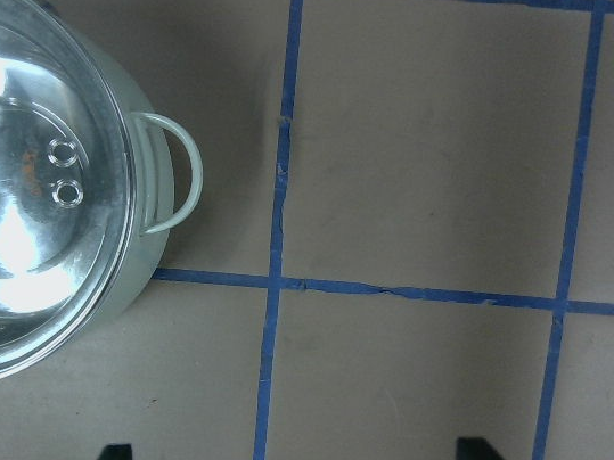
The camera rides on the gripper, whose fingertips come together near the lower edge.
### how far left-right is the lid relative to the hand
Left by 17.5 centimeters.

### How far ahead along the tool axis is the lid from the TCP?
20.9 centimeters.

### Am I supposed to move up or down in my camera frame to point at the lid?
Up.

